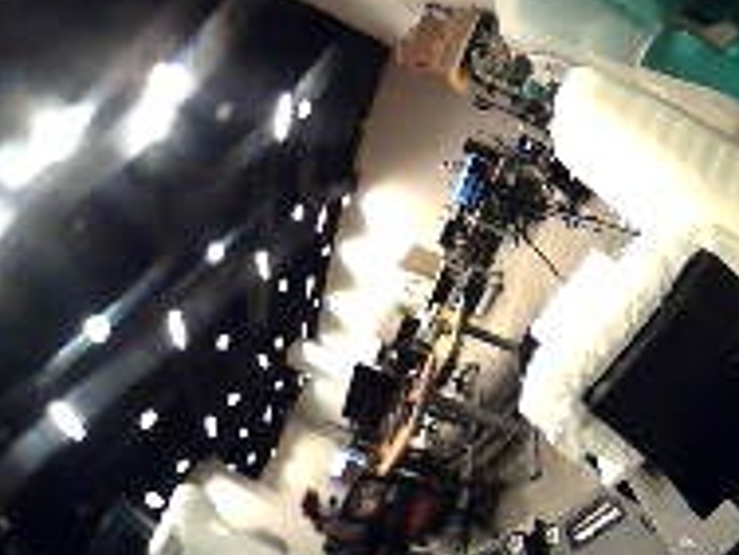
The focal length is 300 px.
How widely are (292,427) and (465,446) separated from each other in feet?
17.533

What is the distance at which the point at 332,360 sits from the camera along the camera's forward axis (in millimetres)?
7177

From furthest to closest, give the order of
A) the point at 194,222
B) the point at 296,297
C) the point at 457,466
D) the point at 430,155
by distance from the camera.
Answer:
the point at 296,297
the point at 430,155
the point at 194,222
the point at 457,466

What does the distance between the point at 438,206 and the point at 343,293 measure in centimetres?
294.2

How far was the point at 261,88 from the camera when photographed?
3495 mm

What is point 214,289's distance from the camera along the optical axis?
467.9 centimetres

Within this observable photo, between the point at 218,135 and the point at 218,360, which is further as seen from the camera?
the point at 218,360

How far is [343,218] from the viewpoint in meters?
6.451

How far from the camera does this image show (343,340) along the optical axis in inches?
283.73

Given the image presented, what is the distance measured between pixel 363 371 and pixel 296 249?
165.49 inches

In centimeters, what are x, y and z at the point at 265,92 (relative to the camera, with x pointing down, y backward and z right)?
(-233.5, -358.0, -151.0)

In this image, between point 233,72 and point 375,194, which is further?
point 375,194

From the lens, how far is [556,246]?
2.549 meters

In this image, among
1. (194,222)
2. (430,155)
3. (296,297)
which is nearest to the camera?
(194,222)

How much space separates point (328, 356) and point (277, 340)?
4.110ft

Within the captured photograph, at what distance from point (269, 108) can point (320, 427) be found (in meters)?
6.445

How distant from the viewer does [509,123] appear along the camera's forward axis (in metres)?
4.167

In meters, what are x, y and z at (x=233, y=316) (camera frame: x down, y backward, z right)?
(0.703, -5.339, -2.417)

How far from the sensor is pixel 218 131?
11.135 ft

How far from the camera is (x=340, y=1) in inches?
102.80

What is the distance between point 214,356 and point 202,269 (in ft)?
5.776

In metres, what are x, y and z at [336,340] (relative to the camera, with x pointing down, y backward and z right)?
(1.481, -7.305, -0.822)

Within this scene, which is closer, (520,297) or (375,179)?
(520,297)
